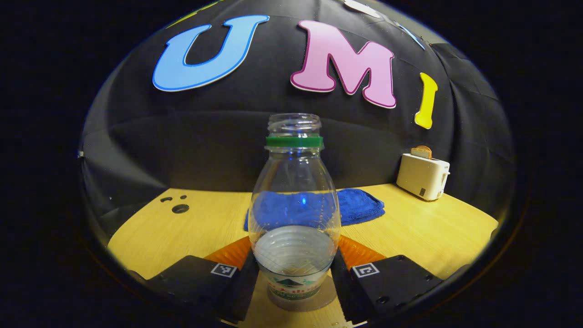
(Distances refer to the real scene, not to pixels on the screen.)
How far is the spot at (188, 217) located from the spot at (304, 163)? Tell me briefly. 359 mm or so.
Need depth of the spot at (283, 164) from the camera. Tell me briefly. The depth is 77 mm.
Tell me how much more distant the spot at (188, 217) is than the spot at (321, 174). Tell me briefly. Looks like 193 mm.
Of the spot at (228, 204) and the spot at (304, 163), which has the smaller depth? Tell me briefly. The spot at (304, 163) is nearer the lens.
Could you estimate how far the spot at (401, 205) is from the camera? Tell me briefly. Around 363 mm.
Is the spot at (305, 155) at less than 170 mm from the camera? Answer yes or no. yes
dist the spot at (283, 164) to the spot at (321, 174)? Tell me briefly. They're about 22 mm apart.
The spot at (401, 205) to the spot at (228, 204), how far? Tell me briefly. Roughly 535 mm.
